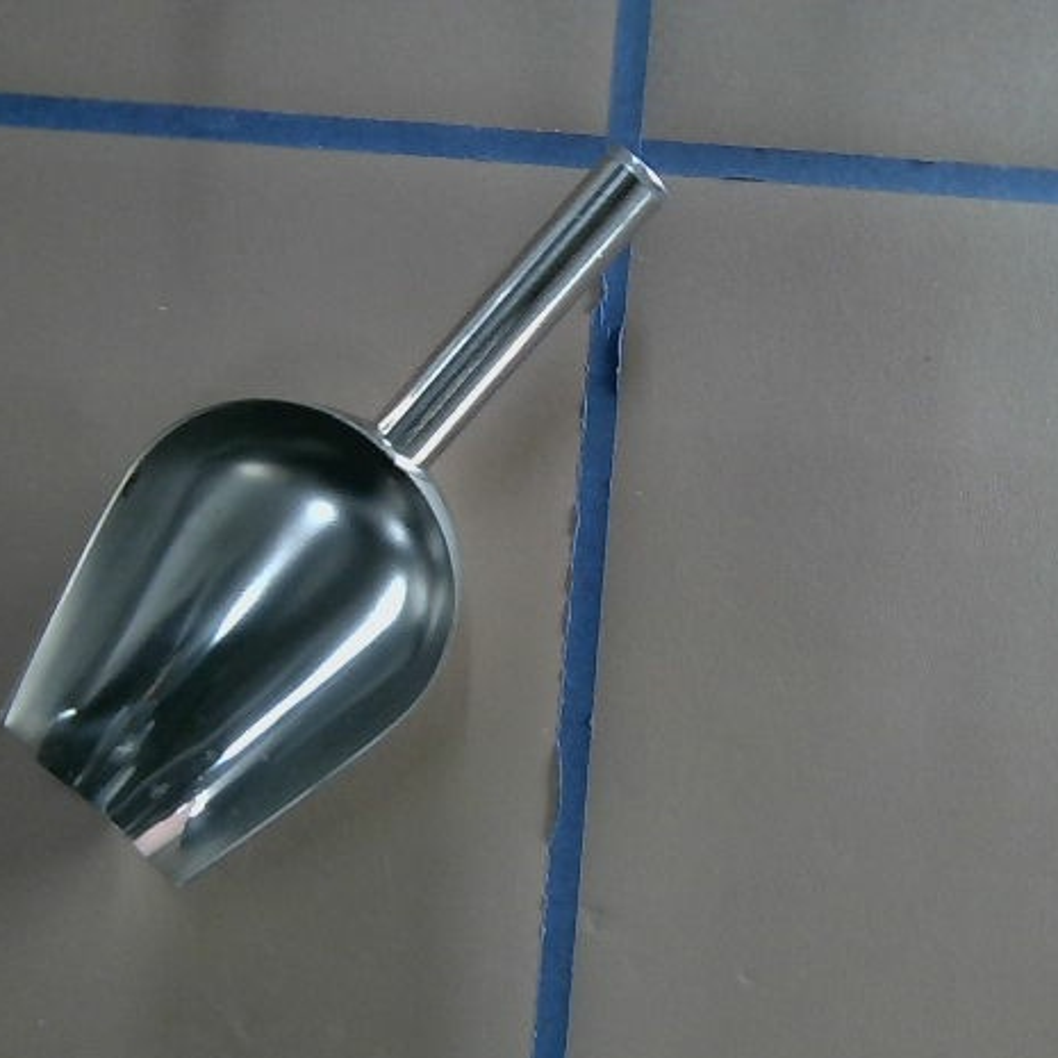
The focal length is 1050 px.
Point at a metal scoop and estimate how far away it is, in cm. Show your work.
Pixel: (251, 620)
Opposite edges: (71, 786), (663, 194)
Span in pixels = sqrt((663 - 71)^2 + (786 - 194)^2) = 837 px
Actual span: about 23.2 cm
Distance from the camera = focal length * actual span / span in pixels = 1050 * 23.2 / 837 = 29.1 cm
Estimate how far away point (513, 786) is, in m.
0.318
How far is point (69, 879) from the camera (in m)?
0.319
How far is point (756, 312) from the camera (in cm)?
31.6
